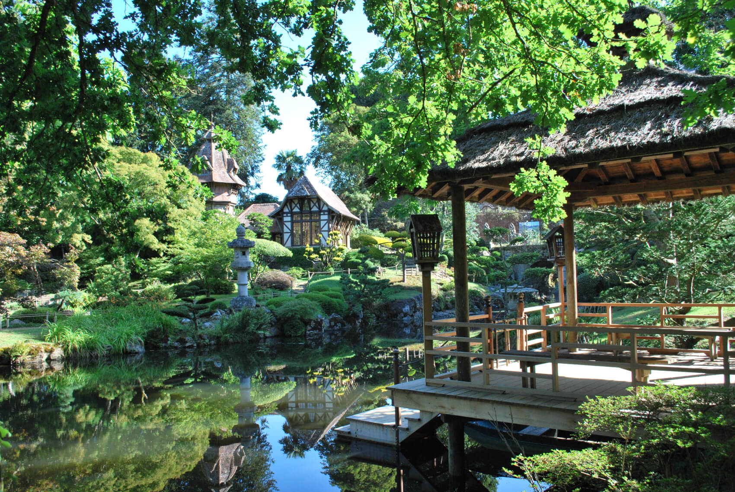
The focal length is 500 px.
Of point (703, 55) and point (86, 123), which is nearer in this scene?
point (86, 123)

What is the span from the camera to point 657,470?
383cm

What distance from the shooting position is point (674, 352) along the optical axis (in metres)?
6.68

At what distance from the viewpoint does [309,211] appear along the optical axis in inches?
1362

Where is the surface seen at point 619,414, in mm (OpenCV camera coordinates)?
(2039, 1365, 4051)

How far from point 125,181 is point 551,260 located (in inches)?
272

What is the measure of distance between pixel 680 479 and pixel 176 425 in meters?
7.90

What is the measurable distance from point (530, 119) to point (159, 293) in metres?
16.7

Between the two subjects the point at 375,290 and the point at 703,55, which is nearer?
the point at 703,55

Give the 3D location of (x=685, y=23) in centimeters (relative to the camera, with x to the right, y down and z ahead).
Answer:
(230, -161, 363)

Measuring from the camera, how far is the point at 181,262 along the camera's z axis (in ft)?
76.6

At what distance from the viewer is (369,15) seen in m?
5.11

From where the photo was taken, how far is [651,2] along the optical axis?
10.3 meters

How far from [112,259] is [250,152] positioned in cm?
3838

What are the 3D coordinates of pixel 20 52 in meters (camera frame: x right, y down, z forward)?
(-3.34, -1.86, 4.82)

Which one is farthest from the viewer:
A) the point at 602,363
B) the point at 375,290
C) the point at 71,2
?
the point at 375,290

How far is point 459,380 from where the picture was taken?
647cm

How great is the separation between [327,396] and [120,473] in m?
4.56

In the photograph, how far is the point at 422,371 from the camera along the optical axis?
38.9 ft

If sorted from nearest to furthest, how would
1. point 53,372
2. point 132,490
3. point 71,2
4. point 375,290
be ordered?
point 71,2
point 132,490
point 53,372
point 375,290

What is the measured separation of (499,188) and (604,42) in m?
2.38

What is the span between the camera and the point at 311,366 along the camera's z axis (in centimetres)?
1384

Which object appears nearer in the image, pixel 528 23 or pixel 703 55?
pixel 528 23
